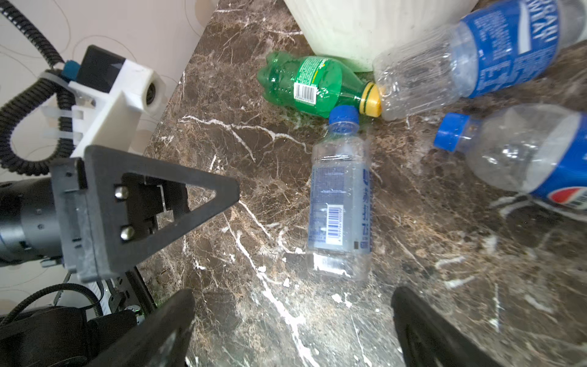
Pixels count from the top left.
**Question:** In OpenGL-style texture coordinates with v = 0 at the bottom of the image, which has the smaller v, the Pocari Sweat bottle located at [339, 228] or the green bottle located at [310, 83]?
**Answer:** the Pocari Sweat bottle

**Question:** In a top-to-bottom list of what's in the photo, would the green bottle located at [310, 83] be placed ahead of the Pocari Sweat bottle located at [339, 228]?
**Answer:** yes

